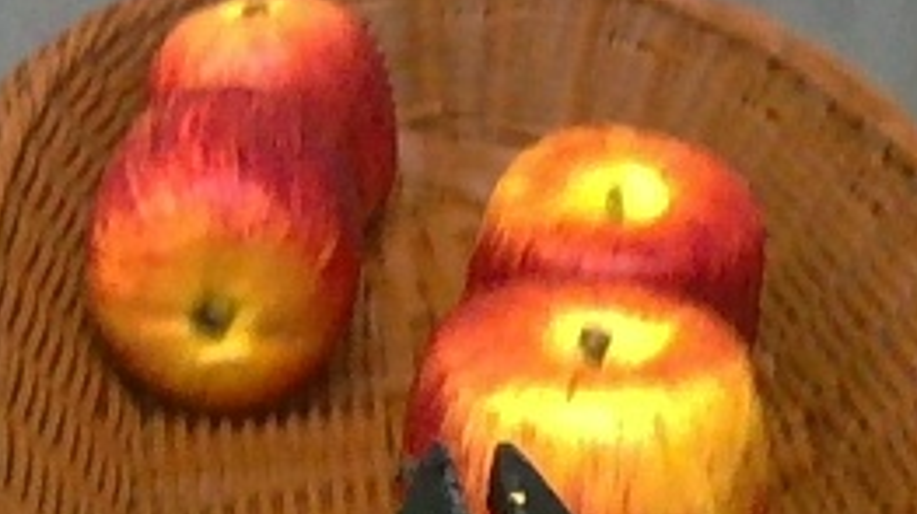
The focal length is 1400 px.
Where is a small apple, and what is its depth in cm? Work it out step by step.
Position in the image: (624, 204)
Edge pixels: (491, 197), (763, 247)
Span in pixels = √((763 − 491)² + (247 − 197)²) = 277 px
Actual span ≈ 6.0 cm
Depth = focal length × actual span / span in pixels = 1400 × 6.0 / 277 = 30.3 cm
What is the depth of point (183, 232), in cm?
30.4
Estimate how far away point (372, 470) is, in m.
0.320
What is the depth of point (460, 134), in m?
0.453
